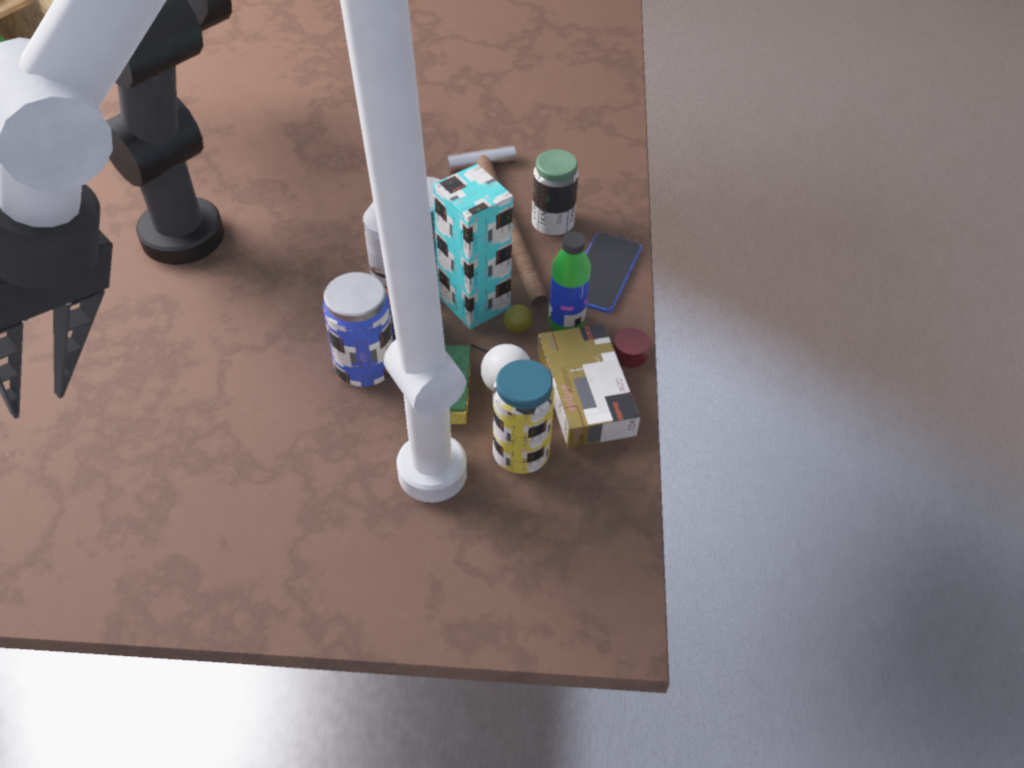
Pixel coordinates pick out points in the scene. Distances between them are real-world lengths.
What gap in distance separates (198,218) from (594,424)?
2.190ft

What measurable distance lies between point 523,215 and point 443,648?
0.716 metres

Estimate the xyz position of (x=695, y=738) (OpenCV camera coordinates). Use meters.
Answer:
(0.355, 0.686, 1.894)

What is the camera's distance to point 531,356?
1.337 m

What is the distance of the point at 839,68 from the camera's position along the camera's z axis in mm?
3343

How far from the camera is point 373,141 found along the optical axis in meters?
0.789

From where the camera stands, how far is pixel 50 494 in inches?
46.62

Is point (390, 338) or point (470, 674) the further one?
point (390, 338)

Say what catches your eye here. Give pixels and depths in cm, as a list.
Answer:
- bottle [569,284]: 128.9 cm
- box [473,244]: 124.8 cm

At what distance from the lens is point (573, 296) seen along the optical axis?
1.306m

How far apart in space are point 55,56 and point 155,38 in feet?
2.022

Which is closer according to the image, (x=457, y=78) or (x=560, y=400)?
(x=560, y=400)

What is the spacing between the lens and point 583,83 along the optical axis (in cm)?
174.3

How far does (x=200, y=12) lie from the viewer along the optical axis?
1.389 m

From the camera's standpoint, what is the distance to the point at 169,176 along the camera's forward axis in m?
1.345

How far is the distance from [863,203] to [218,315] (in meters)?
2.153

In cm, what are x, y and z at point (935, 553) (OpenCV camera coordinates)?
(93.5, 37.4, 216.1)

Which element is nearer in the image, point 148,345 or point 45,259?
point 45,259
